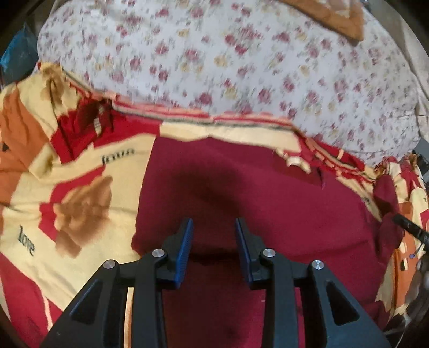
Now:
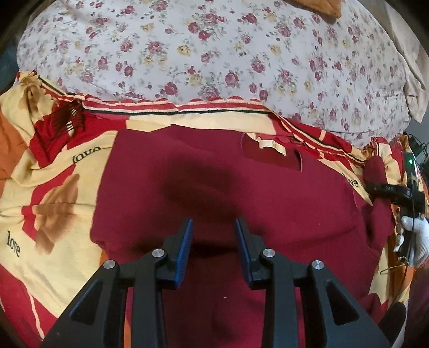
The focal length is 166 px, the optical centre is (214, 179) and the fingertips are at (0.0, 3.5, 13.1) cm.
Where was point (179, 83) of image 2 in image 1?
[214, 94]
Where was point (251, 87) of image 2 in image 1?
[281, 104]
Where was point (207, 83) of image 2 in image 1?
[242, 97]
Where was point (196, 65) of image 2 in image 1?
[232, 78]
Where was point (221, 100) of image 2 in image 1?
[254, 115]
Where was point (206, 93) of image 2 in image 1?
[240, 107]
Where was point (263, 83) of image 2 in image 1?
[293, 102]
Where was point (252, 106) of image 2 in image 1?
[281, 124]
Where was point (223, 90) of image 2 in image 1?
[256, 105]
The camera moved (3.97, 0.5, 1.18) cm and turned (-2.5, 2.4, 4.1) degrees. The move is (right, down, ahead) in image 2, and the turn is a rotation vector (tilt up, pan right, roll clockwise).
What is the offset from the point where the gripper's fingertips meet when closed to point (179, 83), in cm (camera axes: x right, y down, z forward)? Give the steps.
Same point in image 1: (214, 94)
Lens distortion: too large to triangulate
Depth ≈ 25.3 cm
Right of the camera ≈ -6.2 cm
Down from the camera ≈ -17.1 cm
From the fingertips = (right, down, depth) − fingertips = (-6.2, -17.1, 25.3) − (0.0, 3.5, 13.1) = (-6.2, -20.6, 12.2) cm
Between the fingers? no
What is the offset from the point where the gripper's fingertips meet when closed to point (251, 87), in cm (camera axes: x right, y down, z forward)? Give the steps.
Same point in image 1: (281, 104)
Lens distortion: too large to triangulate
Depth ≈ 26.6 cm
Right of the camera ≈ 6.8 cm
Down from the camera ≈ -17.2 cm
From the fingertips = (right, down, depth) − fingertips = (6.8, -17.2, 26.6) − (0.0, 3.5, 13.1) = (6.8, -20.7, 13.5) cm
Between the fingers? no
